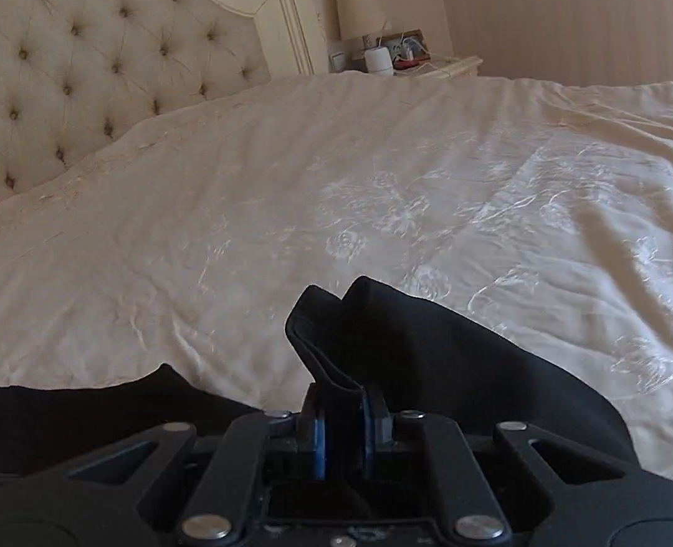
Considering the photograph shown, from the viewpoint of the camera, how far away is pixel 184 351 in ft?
1.487

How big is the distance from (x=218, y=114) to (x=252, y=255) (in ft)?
2.126

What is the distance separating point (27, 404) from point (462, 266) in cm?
47.3

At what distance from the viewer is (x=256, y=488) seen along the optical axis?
67 millimetres

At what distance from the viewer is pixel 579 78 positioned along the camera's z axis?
1630mm

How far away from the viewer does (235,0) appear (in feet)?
4.375

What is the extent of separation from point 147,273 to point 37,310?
209mm

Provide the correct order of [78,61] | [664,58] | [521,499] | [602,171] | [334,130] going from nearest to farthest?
1. [521,499]
2. [602,171]
3. [334,130]
4. [78,61]
5. [664,58]

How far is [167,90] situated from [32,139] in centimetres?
43.0

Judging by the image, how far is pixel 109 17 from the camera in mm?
1071

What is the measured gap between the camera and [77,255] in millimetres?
736

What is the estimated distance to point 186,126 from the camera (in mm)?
1052

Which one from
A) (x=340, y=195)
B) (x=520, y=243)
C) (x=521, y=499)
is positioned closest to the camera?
(x=521, y=499)

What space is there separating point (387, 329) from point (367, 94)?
1067 mm

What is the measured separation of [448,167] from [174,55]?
1003 mm

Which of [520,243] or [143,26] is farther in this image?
[143,26]

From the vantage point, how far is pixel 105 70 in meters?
1.113

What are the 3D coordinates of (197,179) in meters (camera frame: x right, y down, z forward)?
(-0.273, -0.184, 0.876)

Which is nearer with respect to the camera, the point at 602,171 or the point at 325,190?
the point at 602,171

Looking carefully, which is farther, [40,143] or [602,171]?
[40,143]

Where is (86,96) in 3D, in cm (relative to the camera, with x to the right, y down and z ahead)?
(-69.4, -49.2, 109.8)

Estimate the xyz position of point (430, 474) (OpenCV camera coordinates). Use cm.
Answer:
(1.5, 3.3, 7.0)

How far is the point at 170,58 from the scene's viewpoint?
1234 millimetres
